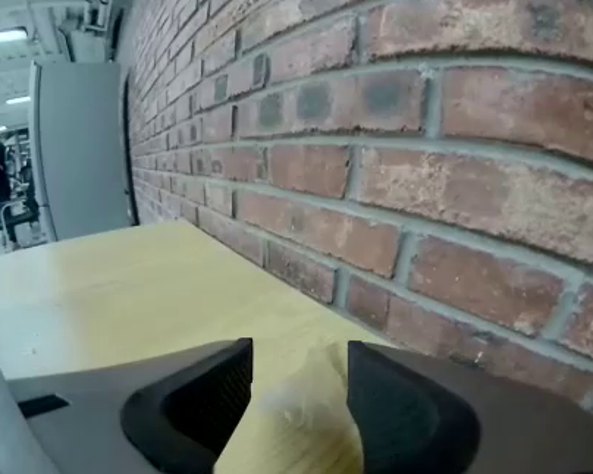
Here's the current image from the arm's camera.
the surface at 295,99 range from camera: 20.5 cm
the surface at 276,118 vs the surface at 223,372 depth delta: 15.5 cm
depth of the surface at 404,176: 15.2 cm
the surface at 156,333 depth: 15.6 cm
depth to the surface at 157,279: 23.4 cm
